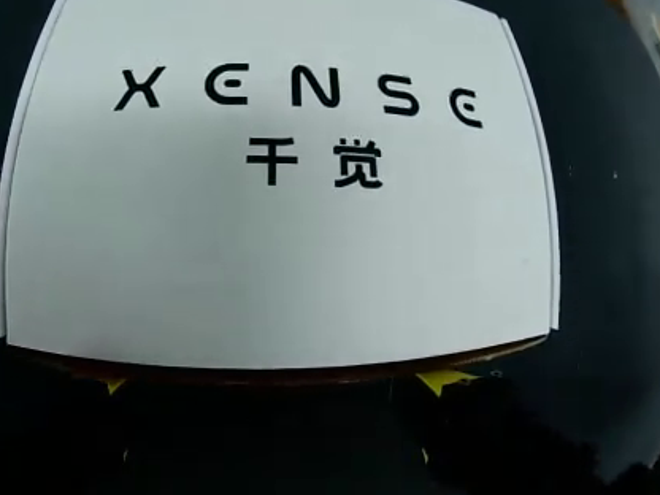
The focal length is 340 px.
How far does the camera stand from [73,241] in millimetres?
65

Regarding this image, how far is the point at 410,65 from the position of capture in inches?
3.60

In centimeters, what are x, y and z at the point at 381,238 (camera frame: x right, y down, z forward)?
(1.3, -0.2, 8.2)

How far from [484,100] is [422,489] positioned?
0.568 ft

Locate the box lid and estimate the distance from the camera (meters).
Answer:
[275,170], 0.078 meters

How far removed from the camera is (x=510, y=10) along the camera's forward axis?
17.4 centimetres

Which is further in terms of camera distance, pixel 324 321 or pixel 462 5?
pixel 462 5

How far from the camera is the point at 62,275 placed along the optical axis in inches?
2.51

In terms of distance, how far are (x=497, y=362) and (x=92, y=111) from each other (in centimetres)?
18.7

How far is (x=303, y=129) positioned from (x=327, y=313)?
0.150 feet

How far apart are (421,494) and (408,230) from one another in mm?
141

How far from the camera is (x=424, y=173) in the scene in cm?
8.8

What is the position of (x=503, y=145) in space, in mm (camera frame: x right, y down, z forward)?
(59, -33, 97)

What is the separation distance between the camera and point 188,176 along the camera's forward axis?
0.073 meters

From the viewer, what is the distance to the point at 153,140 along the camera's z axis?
0.236ft

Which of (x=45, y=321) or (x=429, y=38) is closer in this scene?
(x=45, y=321)

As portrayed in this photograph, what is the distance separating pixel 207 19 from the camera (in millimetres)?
79

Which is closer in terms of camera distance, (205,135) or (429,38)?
(205,135)
